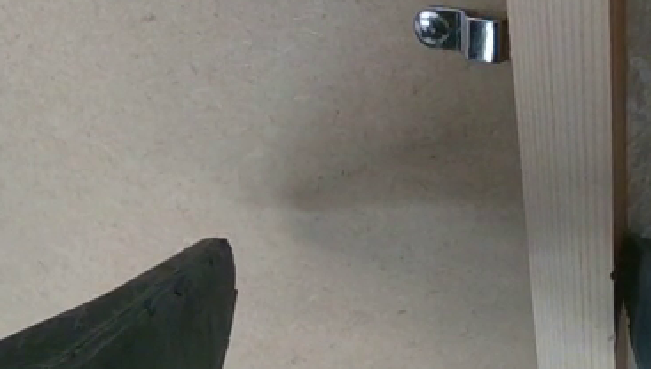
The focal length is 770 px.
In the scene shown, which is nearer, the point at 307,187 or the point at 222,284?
the point at 222,284

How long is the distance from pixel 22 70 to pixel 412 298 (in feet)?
0.33

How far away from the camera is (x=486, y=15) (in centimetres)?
12.9

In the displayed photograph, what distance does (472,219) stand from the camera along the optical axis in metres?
0.15

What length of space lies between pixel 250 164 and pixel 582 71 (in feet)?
0.24

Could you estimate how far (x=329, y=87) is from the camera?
0.15m

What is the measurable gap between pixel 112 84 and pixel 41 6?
0.82 inches

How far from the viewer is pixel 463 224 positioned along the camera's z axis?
0.513 ft

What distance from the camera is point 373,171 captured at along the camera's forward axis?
0.514 feet

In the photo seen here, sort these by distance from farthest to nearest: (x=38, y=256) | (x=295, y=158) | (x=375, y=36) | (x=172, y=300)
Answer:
(x=38, y=256) → (x=295, y=158) → (x=375, y=36) → (x=172, y=300)

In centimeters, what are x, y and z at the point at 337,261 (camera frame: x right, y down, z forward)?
(0.3, 1.7, 17.4)

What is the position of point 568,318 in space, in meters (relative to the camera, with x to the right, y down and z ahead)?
(0.049, 0.027, 0.151)

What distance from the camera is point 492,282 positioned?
0.533 ft

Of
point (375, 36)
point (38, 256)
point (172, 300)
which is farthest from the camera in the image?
point (38, 256)

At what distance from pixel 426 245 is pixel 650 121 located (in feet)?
0.18

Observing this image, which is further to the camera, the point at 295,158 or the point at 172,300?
the point at 295,158

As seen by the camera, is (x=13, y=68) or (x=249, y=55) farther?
(x=13, y=68)

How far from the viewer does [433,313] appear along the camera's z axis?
6.81 inches

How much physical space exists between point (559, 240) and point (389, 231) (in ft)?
0.12

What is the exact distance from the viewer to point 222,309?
0.14 metres

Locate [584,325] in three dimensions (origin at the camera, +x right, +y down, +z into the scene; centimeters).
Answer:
(5.2, 2.8, 15.0)

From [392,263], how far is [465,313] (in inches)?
0.78

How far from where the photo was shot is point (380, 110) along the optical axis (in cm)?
14.8
